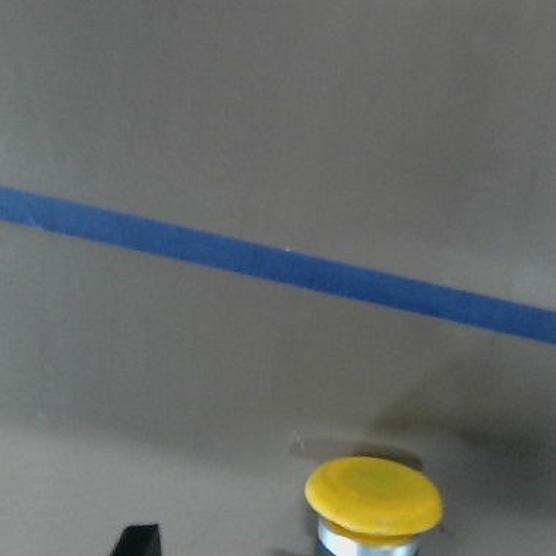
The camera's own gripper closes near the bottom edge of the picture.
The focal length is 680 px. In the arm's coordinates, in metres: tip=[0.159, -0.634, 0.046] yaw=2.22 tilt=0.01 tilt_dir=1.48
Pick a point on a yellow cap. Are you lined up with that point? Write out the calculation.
Yellow cap: at (366, 495)
Where the gripper would land: (365, 497)
Offset right in the picture ≈ 0.000 m
Offset up in the picture ≈ 0.000 m
Picture right, in the arm's axes = (cos(yaw), sin(yaw)) = (cos(2.22), sin(2.22)) = (-0.605, 0.797)
Picture up, in the arm's axes = (-sin(yaw), cos(yaw)) = (-0.797, -0.605)
Move = offset right × picture right + offset up × picture up = 0.000 × (-0.605, 0.797) + 0.000 × (-0.797, -0.605) = (0.000, 0.000) m
Target = tip + move = (0.159, -0.634) + (0.000, 0.000) = (0.159, -0.634) m
Length of the move = √(0.000² + 0.000²) = 0.000 m
Lined up (within 0.02 m)? 0.000 < 0.02, so yes
